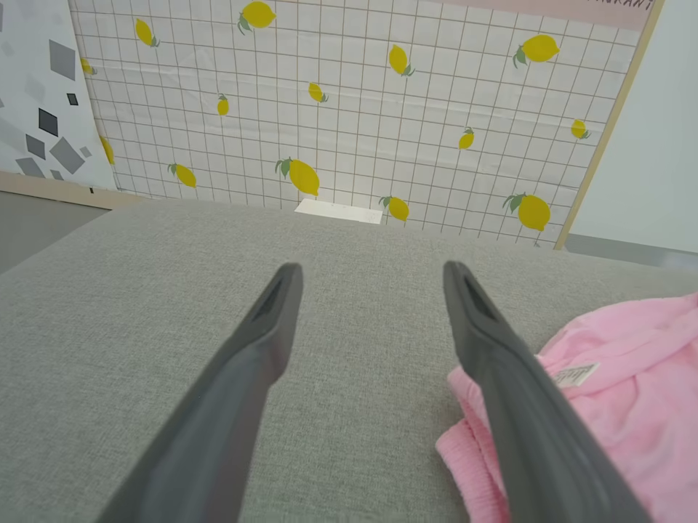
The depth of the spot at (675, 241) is 98.5 cm.
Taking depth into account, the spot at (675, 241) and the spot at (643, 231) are 10.3 cm apart.
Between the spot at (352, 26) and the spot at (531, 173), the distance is 52.4 cm.
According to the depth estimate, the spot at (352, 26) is 72.5 cm from the camera.
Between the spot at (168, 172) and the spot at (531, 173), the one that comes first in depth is the spot at (531, 173).
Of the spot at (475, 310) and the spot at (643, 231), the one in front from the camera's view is the spot at (475, 310).
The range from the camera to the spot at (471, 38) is 69.8 cm.
